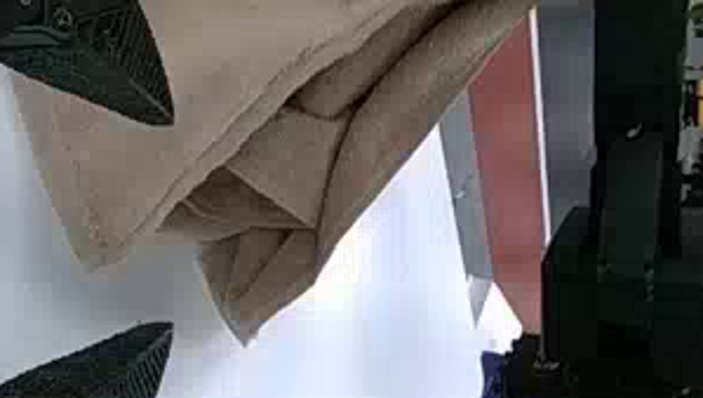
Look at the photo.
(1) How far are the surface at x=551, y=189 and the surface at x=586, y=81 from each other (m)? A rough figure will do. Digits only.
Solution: 1.0
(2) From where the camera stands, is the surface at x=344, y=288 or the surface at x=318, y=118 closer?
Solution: surface at x=318, y=118
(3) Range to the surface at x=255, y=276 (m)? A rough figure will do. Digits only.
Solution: 0.3
